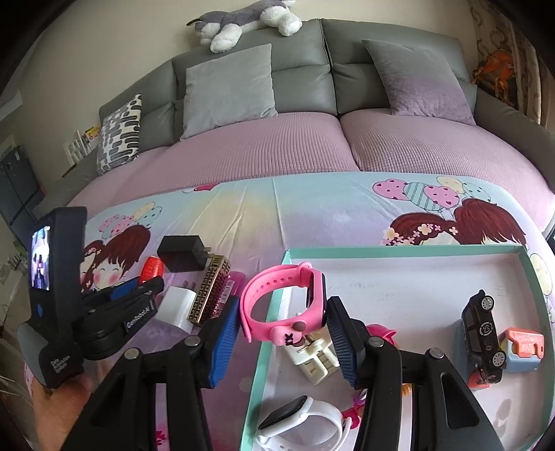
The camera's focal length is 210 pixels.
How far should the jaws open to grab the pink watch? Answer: Approx. 0.05 m
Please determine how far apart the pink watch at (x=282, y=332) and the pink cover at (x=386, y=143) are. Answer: Approx. 0.49 m
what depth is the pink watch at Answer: Approx. 0.10 m
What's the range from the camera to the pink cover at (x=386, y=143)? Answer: Approx. 0.42 m
